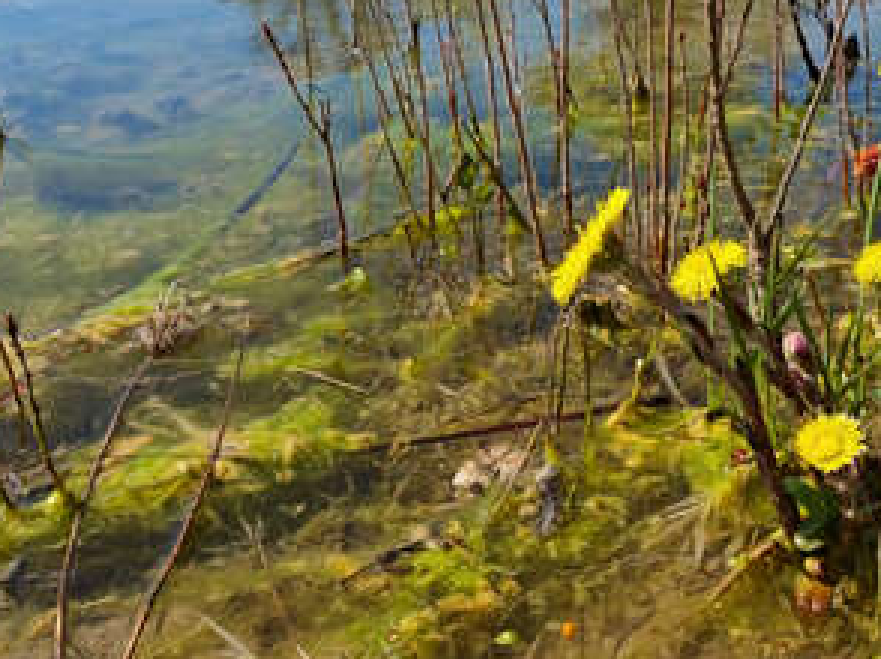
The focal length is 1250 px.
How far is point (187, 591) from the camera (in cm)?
43.2
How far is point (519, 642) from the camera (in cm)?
39.9
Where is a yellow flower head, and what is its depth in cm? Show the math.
Location: (588, 247)
Opposite edges: (555, 301), (624, 190)
Size in pixels = sqrt((624 - 555)^2 + (301 - 190)^2) = 131 px
Real size ≈ 3.2 cm
Distance = focal length * real size / size in pixels = 1250 * 3.2 / 131 = 30.5 cm
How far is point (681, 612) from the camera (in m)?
0.406
